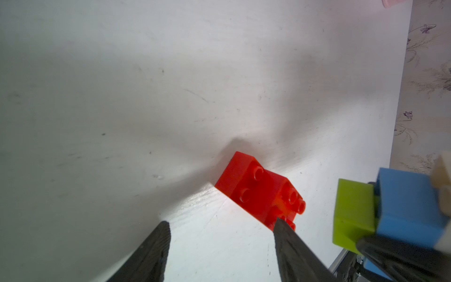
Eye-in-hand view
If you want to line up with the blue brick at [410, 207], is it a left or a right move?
Looks like right.
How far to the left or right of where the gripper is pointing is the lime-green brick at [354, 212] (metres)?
It's 0.09 metres right.
